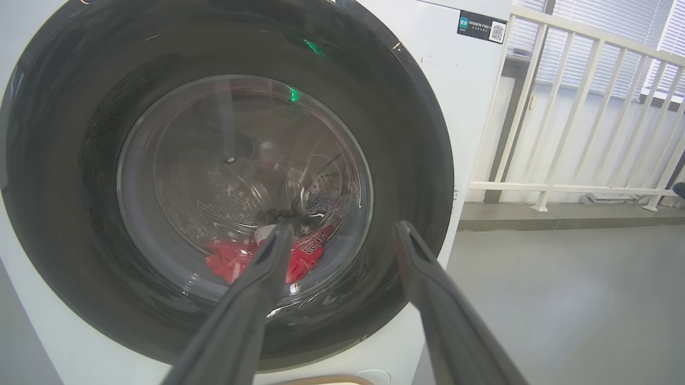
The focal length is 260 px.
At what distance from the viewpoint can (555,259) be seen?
3.613 ft

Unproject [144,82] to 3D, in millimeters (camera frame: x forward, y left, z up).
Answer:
(240, 188, 98)

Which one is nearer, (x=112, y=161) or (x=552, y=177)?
(x=112, y=161)

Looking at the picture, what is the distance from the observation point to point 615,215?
58.15 inches

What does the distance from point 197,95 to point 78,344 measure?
1.206 feet

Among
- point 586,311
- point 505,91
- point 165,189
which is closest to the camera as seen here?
point 165,189

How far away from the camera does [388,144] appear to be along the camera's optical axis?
0.959 feet

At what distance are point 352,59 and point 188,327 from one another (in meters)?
0.375

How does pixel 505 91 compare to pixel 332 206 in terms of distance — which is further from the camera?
pixel 505 91

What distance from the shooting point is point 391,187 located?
0.315 m

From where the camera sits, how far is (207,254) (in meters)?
0.398

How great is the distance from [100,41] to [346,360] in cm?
51.8

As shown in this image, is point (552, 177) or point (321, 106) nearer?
point (321, 106)

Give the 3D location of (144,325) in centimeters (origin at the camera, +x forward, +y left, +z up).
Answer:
(30.5, 24.1, -17.1)

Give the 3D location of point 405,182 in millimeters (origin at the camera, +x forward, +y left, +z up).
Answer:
(309, -75, 3)

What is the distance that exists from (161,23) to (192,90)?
0.226 feet

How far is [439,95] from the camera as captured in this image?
0.312m

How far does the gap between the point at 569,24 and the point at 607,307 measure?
1232 millimetres

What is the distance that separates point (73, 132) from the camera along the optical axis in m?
0.229

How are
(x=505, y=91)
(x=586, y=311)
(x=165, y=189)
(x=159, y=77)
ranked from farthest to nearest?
1. (x=505, y=91)
2. (x=586, y=311)
3. (x=165, y=189)
4. (x=159, y=77)

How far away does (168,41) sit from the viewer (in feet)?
0.726

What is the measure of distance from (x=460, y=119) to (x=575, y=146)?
1.650 m

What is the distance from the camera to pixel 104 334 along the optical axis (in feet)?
0.964
